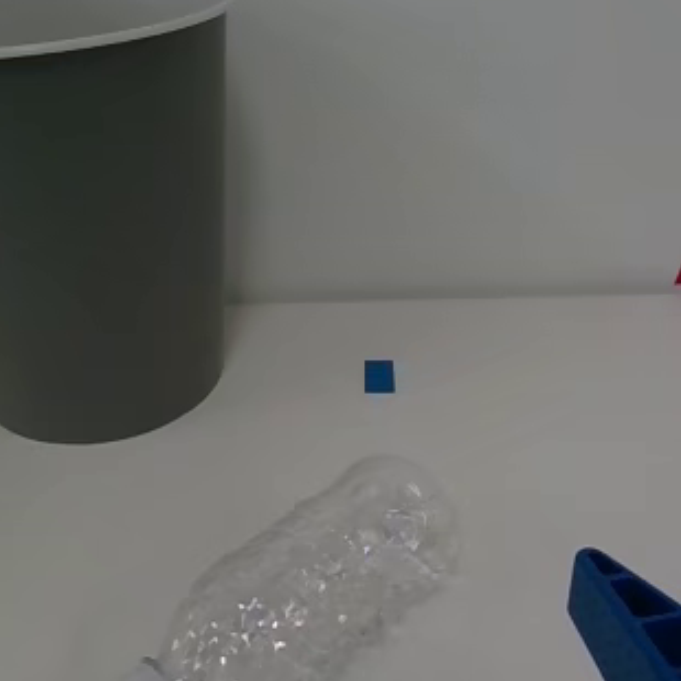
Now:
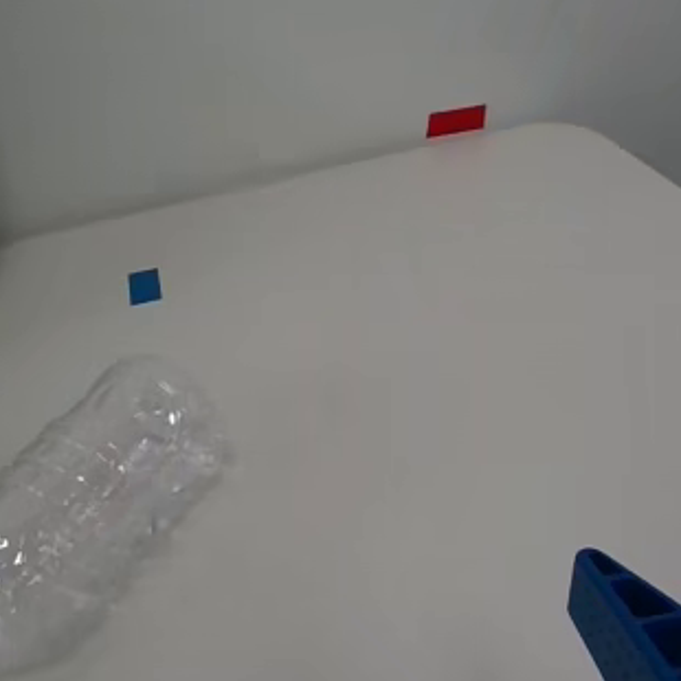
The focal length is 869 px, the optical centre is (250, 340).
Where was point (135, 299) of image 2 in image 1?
[369, 387]
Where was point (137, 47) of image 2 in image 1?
[417, 150]
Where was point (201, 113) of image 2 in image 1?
[460, 220]
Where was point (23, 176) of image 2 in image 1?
[281, 246]
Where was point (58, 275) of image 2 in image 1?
[298, 346]
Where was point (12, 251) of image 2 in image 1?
[255, 312]
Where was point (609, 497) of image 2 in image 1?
out of view
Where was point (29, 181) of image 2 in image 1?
[286, 251]
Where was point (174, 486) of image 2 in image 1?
[401, 584]
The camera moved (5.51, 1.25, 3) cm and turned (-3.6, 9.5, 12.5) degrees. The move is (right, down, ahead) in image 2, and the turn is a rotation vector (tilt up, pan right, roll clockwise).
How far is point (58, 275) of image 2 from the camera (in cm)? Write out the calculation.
Same point in image 1: (298, 346)
Lens distortion: small
With the camera's turn undone = (298, 346) rotated by (3.6, -9.5, -12.5) degrees = (149, 297)
Parallax in x = 149 − 58 = 91 px
Pixels from centre = 149 − 250 = -101 px
Depth = (focal length × move right − pixels from centre × move ahead) ÷ parallax = (869 × 5.51 − (-101) × 3) ÷ 91 = (4788.19 − (-303)) ÷ 91 = 5091.19 ÷ 91 = 55.9 cm
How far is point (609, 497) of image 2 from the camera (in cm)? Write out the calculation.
Same point in image 1: out of view, so can't triangulate
Depth by eye ≈ 34.0 cm
